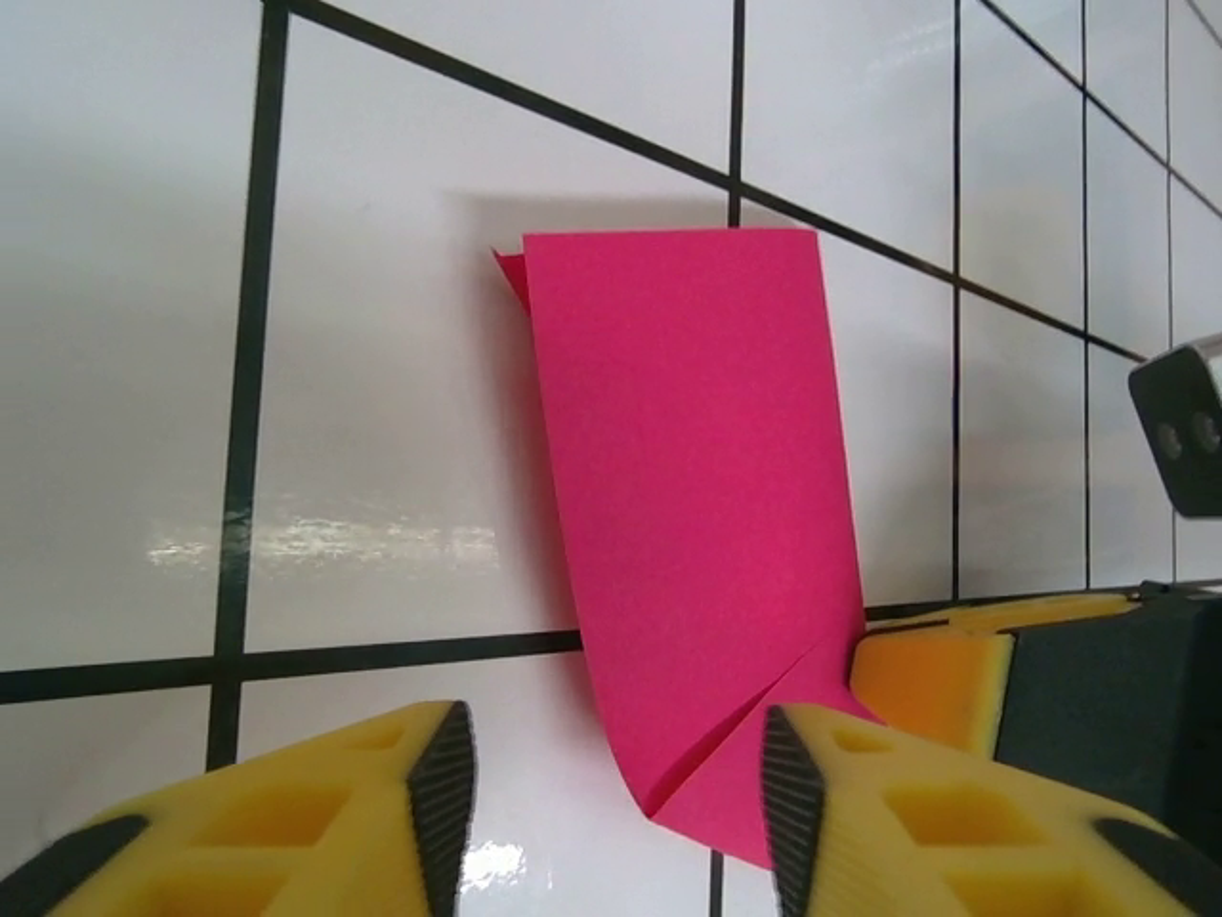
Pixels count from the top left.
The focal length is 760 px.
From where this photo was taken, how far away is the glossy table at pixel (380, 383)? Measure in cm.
12.1 cm
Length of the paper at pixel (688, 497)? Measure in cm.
13.2 cm
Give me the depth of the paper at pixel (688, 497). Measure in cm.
15.6 cm
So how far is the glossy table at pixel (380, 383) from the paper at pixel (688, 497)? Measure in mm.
66 mm
